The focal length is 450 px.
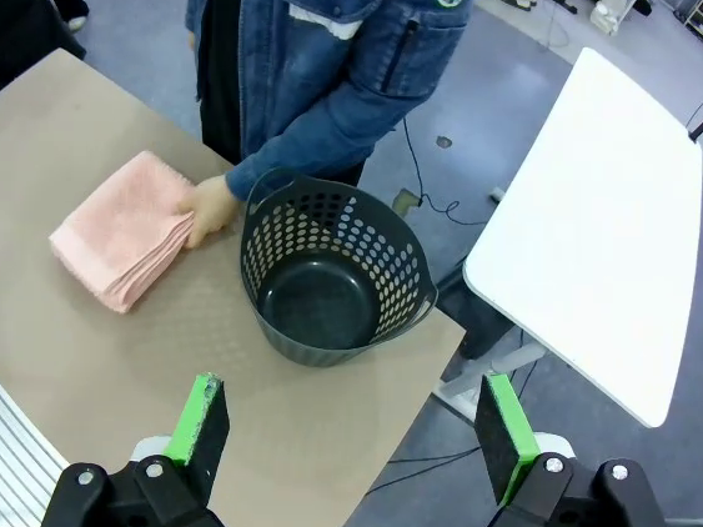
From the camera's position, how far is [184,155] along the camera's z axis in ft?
2.738

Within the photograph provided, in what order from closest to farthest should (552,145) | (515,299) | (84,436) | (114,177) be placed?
(84,436), (114,177), (515,299), (552,145)

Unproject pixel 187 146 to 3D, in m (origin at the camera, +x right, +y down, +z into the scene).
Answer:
(-0.327, -0.236, 0.845)

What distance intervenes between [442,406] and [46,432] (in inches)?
56.12

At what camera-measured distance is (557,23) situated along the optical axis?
301.0cm

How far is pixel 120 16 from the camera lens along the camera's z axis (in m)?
2.244

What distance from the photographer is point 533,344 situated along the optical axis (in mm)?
1041

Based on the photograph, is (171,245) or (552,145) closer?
(171,245)

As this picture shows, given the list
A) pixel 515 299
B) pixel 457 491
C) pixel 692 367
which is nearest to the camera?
pixel 515 299

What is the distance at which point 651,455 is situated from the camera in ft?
5.560

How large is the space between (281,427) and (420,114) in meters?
1.972

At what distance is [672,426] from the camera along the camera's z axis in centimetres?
177.8

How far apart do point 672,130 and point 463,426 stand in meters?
1.392

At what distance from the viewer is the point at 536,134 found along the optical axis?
7.959 ft

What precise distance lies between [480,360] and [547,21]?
2831 mm

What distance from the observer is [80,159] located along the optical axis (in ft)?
2.583

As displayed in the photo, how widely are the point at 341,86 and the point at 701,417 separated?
253.7 centimetres

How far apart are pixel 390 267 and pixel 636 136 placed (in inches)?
42.89

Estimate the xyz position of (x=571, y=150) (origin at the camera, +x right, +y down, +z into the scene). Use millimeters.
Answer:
(595, -305, 1095)

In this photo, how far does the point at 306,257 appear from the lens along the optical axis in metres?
0.769

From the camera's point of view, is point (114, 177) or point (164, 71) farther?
point (164, 71)

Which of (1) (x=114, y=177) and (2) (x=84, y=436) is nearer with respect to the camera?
(2) (x=84, y=436)

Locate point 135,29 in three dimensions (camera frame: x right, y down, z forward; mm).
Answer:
(-1267, -1399, 2208)
